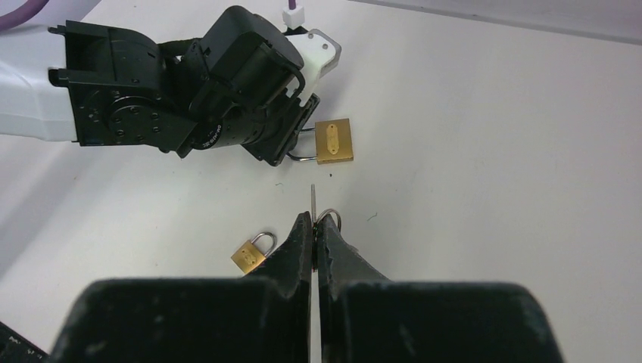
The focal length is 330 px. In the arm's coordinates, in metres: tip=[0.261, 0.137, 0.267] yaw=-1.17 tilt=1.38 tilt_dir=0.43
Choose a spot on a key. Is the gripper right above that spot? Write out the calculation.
Key: at (313, 198)
Where the gripper would land: (350, 302)
Offset right in the image ≈ -0.045 m
Offset up in the image ≈ 0.133 m
Image right, in the arm's axes = (cos(yaw), sin(yaw)) = (cos(-1.17), sin(-1.17)) = (0.390, -0.921)
Image up, in the arm's axes = (-sin(yaw), cos(yaw)) = (0.921, 0.390)
Move = offset right × image right + offset up × image up = -0.045 × (0.390, -0.921) + 0.133 × (0.921, 0.390) = (0.105, 0.093) m
Goal = tip + move = (0.261, 0.137) + (0.105, 0.093) = (0.366, 0.230) m
Distance to move = √(0.105² + 0.093²) = 0.140 m
Lined up (within 0.02 m)? 0.140 ≥ 0.02, so no
